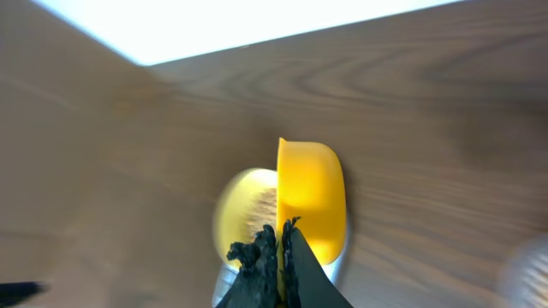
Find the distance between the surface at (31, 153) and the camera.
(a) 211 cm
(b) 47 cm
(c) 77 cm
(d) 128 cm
c

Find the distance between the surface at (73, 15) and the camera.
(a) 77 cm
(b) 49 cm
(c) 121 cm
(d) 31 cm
a

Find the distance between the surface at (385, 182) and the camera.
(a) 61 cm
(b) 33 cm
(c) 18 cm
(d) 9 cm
b

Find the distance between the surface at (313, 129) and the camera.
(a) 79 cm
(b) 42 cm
b

